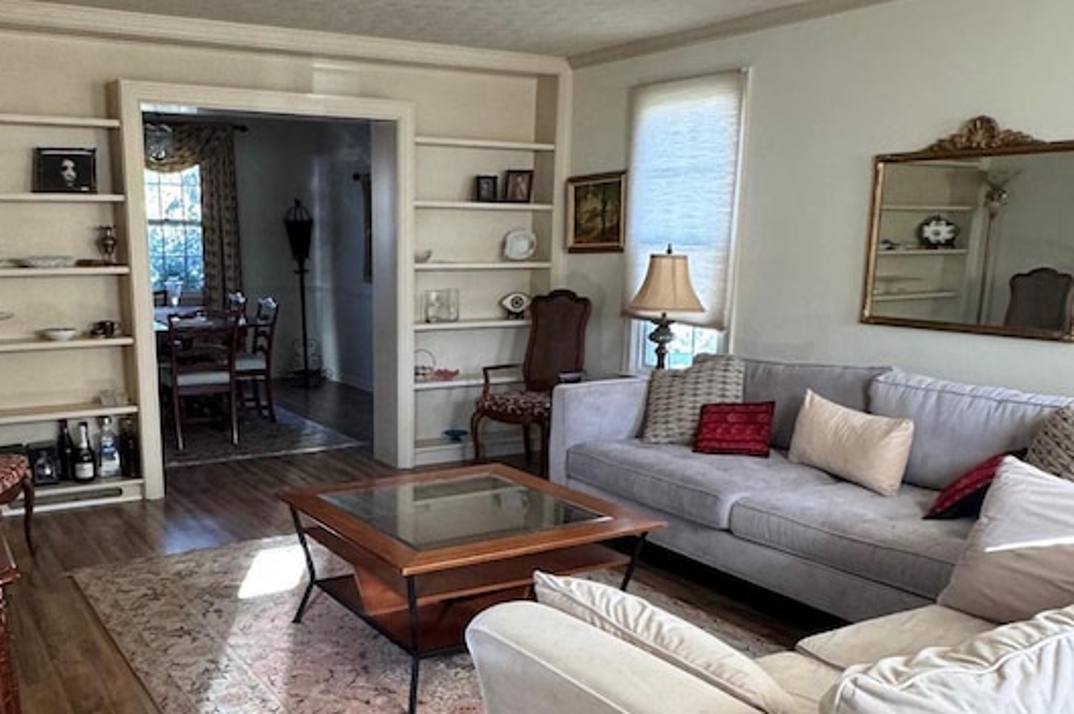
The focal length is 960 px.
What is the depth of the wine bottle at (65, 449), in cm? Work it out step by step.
Endpoints: (63, 418), (68, 481)
Physical size ~ 34.5 cm
Size in pixels = sqrt((68 - 63)**2 + (481 - 418)**2) = 63 px
Depth = focal length * physical size / size in pixels = 960 * 34.5 / 63 = 525.7 cm
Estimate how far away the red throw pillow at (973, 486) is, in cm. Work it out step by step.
Endpoints: (925, 519), (1020, 452)
Physical size ~ 40.3 cm
Size in pixels = sqrt((1020 - 925)**2 + (519 - 452)**2) = 116 px
Depth = focal length * physical size / size in pixels = 960 * 40.3 / 116 = 333.5 cm
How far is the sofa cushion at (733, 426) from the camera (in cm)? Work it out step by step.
Endpoints: (694, 431), (772, 430)
Physical size ~ 35.1 cm
Size in pixels = sqrt((772 - 694)**2 + (431 - 430)**2) = 78 px
Depth = focal length * physical size / size in pixels = 960 * 35.1 / 78 = 432.0 cm
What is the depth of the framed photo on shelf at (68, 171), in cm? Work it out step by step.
Endpoints: (31, 171), (97, 171)
Physical size ~ 34.6 cm
Size in pixels = 97 - 31 = 66 px
Depth = focal length * physical size / size in pixels = 960 * 34.6 / 66 = 503.3 cm
